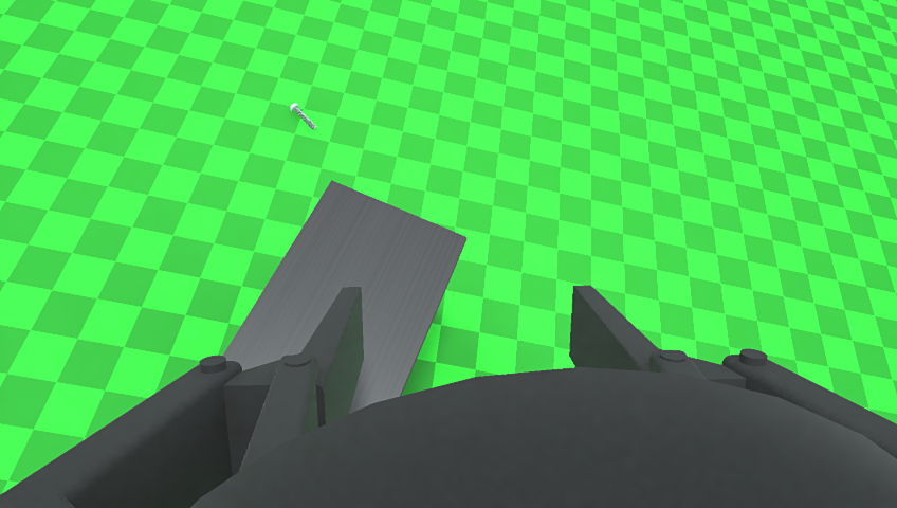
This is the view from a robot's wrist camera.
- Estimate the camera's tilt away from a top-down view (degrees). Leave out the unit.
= 31
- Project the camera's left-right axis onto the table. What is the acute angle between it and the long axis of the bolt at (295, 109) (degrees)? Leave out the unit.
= 46
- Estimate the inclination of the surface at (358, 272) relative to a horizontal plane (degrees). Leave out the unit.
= 0
